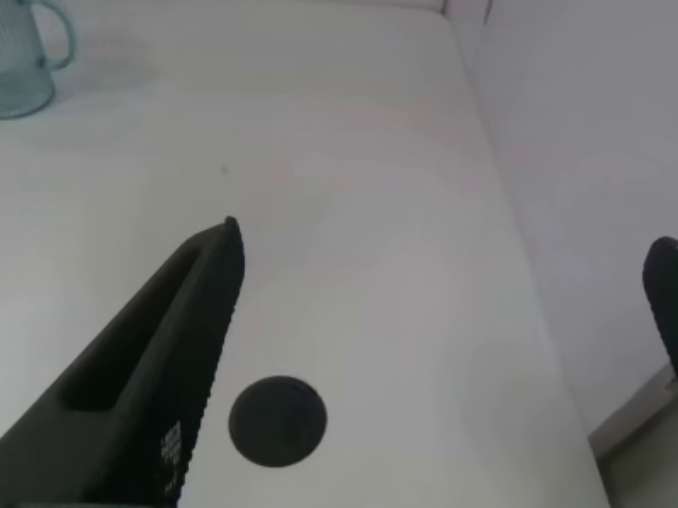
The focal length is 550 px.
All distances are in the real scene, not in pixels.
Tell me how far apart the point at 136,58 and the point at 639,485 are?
0.574m

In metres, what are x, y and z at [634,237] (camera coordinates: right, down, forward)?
(0.177, -0.010, 0.313)

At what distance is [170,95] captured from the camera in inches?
21.18

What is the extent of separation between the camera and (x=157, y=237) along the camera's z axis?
430 mm

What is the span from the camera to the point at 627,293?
0.316m

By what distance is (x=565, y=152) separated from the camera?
1.291ft

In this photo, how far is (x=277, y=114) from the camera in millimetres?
534

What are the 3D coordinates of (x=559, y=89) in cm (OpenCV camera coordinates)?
(16.7, -12.4, 40.4)

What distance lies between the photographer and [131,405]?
0.263 ft

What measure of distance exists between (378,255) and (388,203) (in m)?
0.060

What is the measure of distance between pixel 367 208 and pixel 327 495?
23.4cm

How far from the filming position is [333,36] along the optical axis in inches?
24.83

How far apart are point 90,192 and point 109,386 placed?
0.404m

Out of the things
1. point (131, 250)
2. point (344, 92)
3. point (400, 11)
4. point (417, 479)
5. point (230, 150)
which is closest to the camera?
point (417, 479)

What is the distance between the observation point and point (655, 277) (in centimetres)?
11.1

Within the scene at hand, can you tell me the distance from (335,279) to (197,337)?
0.317 meters

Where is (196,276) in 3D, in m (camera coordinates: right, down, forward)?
(-0.025, 0.004, 0.102)

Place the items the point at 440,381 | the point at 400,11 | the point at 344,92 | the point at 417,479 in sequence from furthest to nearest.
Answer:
the point at 400,11 → the point at 344,92 → the point at 440,381 → the point at 417,479

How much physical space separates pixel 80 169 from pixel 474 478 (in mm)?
383

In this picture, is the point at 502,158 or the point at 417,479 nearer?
the point at 417,479

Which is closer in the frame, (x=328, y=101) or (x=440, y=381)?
(x=440, y=381)

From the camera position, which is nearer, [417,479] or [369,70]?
[417,479]

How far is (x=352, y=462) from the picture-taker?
0.330m
